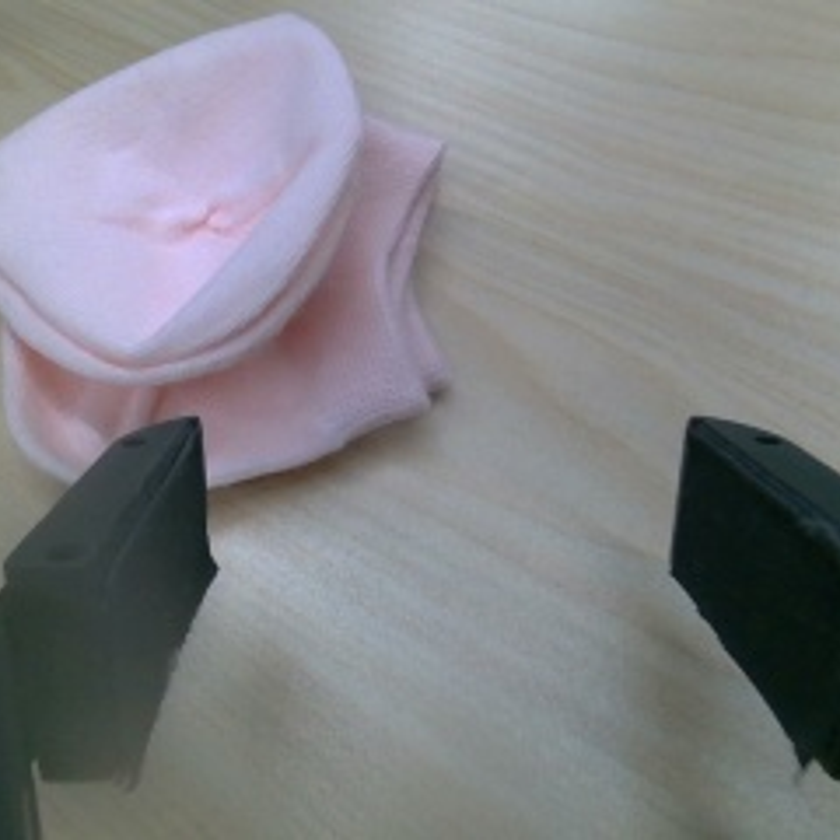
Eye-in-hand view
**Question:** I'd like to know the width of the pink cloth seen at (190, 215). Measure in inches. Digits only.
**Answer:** 3.4

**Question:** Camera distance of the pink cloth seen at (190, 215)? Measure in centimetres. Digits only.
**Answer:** 15.4

